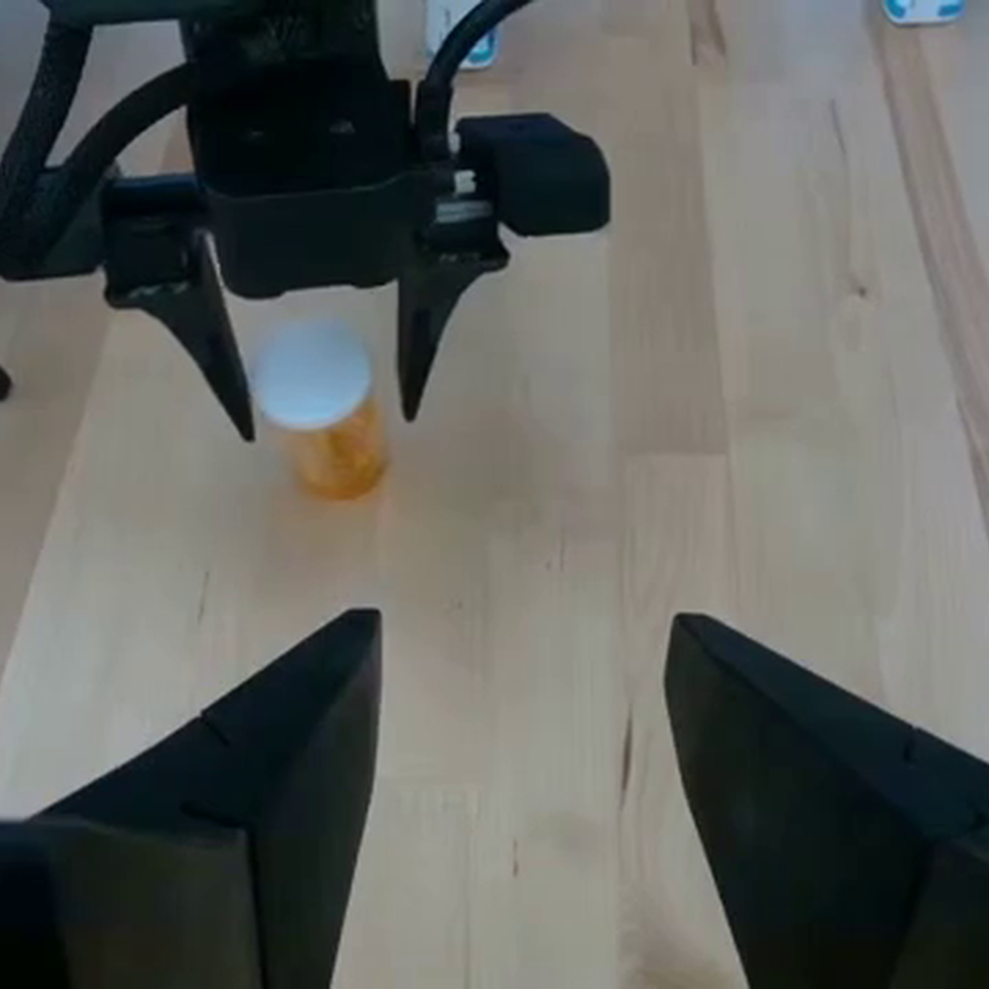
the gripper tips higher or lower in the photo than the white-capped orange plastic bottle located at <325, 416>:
lower
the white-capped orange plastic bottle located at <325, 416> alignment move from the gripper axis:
5 centimeters to the left, 2 centimeters down
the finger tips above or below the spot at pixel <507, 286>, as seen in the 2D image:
below
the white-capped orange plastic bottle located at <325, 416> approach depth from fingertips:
21 centimeters
